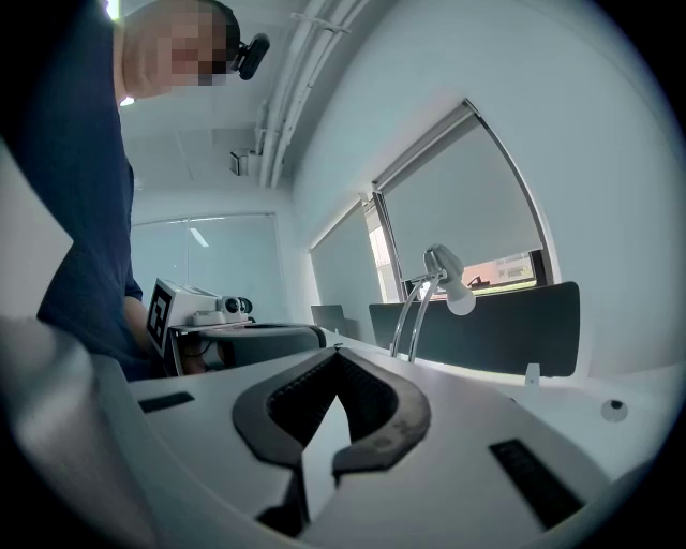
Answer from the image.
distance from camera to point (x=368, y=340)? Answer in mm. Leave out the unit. 1197
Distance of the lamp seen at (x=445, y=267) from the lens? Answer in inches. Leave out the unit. 8.8
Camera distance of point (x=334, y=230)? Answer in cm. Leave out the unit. 149.7
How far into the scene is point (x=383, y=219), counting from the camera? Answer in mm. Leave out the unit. 1000
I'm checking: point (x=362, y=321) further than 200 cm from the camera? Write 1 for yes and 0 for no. 0
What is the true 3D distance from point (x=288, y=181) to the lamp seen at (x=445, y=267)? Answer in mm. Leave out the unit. 2604
